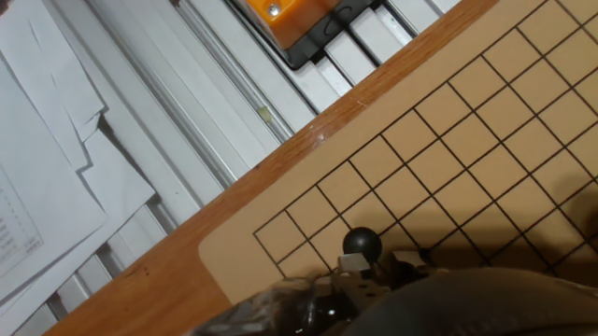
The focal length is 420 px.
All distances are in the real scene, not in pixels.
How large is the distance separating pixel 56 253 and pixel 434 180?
233 millimetres

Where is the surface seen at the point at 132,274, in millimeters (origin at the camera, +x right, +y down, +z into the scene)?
(-105, 63, 259)

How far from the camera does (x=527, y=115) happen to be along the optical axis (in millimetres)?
233

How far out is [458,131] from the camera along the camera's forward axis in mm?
237

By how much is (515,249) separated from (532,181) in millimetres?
38

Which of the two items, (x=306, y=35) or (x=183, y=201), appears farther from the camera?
(x=183, y=201)

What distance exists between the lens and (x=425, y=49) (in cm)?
24.5

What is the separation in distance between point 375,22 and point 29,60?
8.93 inches

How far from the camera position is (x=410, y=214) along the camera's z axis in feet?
0.78

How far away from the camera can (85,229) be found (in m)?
0.26

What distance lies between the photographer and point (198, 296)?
0.25 m

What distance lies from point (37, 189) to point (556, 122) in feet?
1.02

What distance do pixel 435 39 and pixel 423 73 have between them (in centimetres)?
2.1

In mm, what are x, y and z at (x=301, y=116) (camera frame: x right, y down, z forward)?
(-2, -33, 255)

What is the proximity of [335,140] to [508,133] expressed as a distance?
0.311ft

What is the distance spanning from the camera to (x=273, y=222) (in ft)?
0.81

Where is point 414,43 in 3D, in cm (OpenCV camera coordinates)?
(6.3, -7.4, 24.6)

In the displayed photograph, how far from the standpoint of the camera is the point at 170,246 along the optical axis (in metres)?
0.26

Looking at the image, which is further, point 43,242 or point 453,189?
point 43,242

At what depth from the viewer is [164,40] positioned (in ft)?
0.89

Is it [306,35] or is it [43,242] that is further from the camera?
[43,242]
